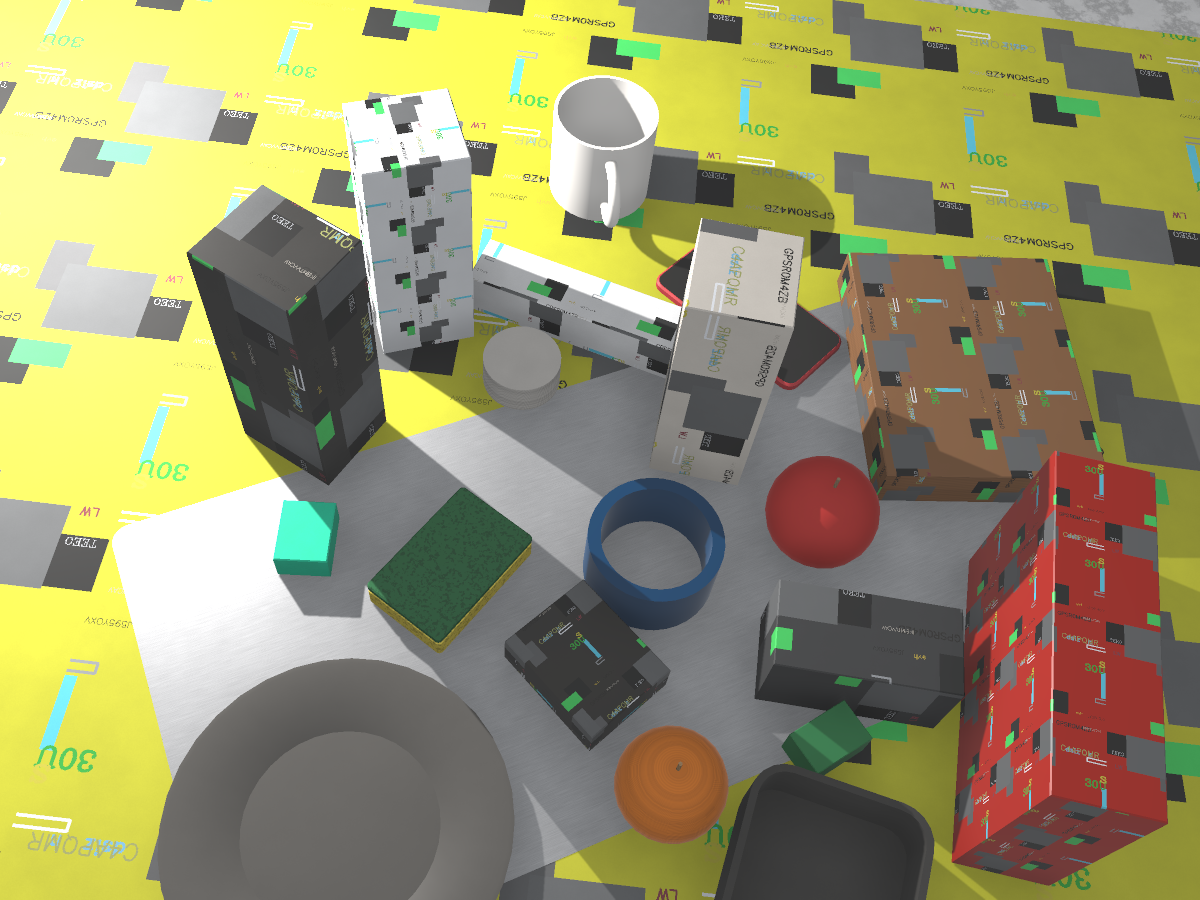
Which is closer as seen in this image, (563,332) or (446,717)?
(446,717)

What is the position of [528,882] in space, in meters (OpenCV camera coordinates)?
(-0.044, 0.265, 0.732)

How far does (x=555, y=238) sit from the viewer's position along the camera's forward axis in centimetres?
100.0

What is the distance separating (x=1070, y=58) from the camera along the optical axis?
3.847 ft

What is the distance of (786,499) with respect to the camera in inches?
32.14

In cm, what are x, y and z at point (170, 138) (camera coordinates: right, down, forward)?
(-36.8, -26.7, 102.4)

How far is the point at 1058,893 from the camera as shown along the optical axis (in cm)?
75.4

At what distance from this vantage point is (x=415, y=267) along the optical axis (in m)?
0.851

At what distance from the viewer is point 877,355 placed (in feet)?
3.002

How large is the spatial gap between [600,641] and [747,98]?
1.870ft

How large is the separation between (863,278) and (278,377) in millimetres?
465

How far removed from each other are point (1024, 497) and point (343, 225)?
0.575m

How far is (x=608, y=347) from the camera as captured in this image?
0.929 metres

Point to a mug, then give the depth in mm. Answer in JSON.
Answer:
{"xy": [597, 169], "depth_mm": 963}

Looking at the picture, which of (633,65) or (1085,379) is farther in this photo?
(633,65)

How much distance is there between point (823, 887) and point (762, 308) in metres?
0.360

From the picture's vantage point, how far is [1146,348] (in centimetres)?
99.0

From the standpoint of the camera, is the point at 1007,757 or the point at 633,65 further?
the point at 633,65
